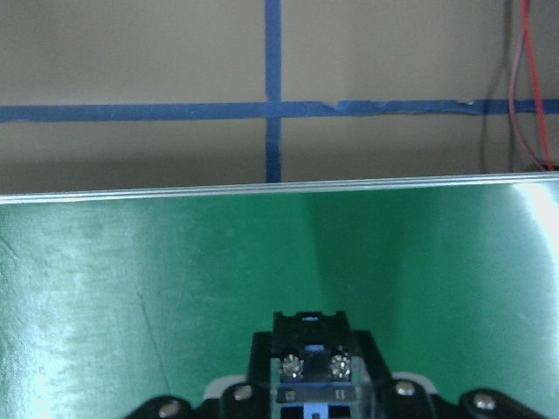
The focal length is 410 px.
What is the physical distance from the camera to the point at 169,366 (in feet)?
0.71

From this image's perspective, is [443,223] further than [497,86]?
No

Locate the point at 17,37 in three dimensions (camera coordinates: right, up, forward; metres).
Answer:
(-0.159, 0.103, 0.242)

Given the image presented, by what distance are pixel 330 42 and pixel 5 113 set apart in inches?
8.15

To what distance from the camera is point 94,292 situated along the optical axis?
0.21 metres

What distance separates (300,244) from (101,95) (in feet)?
0.52

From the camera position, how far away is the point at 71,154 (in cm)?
25.8

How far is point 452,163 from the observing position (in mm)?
278

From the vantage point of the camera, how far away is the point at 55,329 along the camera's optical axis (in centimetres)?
20.9

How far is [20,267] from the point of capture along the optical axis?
0.20m

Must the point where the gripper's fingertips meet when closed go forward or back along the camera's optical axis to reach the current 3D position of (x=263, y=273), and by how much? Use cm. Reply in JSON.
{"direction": "forward", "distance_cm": 5.1}

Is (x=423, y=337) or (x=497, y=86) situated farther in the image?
(x=497, y=86)

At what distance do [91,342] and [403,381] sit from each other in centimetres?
16.6

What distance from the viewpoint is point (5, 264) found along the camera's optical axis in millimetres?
201

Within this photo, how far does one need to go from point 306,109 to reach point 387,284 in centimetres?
12.1

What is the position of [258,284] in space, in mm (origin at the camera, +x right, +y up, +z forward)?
(-12, -39, 213)

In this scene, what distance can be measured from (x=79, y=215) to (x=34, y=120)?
97 mm

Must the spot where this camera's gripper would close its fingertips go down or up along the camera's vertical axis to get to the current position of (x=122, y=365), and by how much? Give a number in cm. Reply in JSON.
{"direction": "down", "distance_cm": 2.5}

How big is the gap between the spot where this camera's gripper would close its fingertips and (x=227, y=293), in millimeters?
67

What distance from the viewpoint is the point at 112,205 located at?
199mm

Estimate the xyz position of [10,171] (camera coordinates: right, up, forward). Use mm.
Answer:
(-172, 24, 257)

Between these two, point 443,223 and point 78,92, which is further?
point 78,92

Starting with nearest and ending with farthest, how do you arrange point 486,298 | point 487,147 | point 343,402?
point 343,402 → point 486,298 → point 487,147

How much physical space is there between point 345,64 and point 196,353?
7.70 inches

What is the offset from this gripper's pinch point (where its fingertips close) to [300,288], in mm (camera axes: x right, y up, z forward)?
(-1, 16, 55)

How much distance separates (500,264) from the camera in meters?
0.22

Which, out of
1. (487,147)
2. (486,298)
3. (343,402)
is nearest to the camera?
(343,402)
